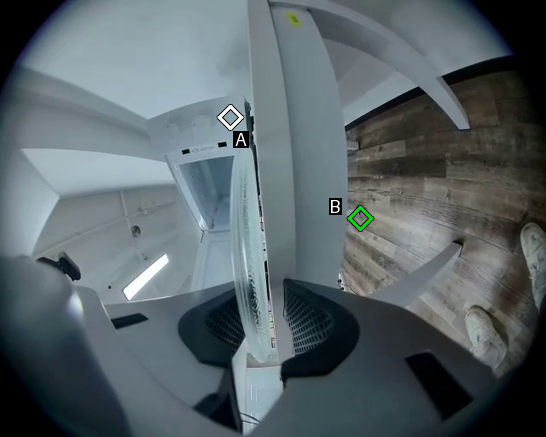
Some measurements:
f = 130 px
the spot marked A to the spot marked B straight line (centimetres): 107.3
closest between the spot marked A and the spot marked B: spot marked A
